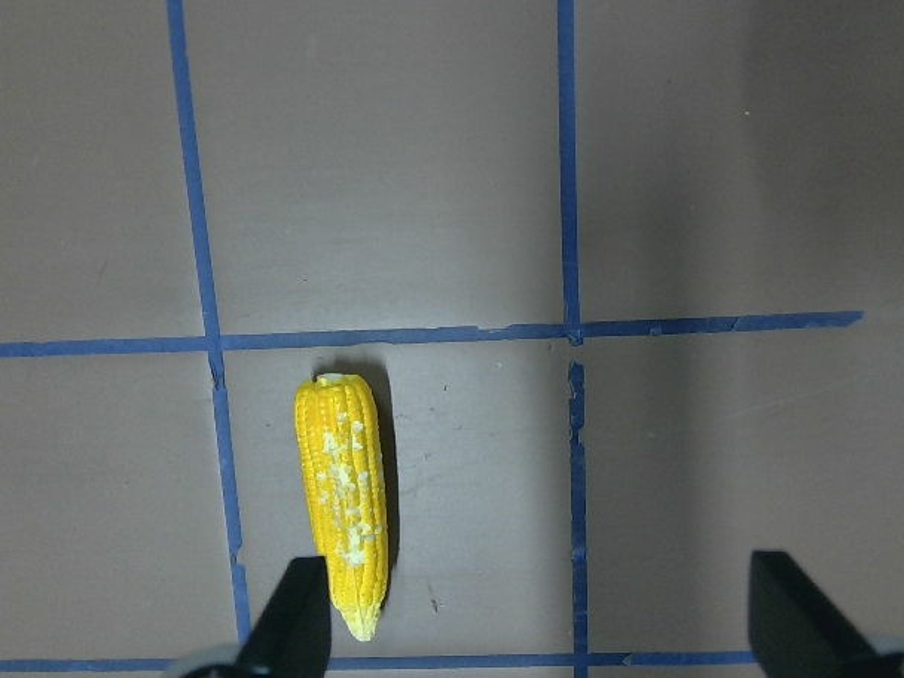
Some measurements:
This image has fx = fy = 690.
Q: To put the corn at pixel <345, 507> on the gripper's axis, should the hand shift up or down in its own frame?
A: Down.
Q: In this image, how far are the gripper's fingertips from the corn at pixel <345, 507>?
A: Around 281 mm.
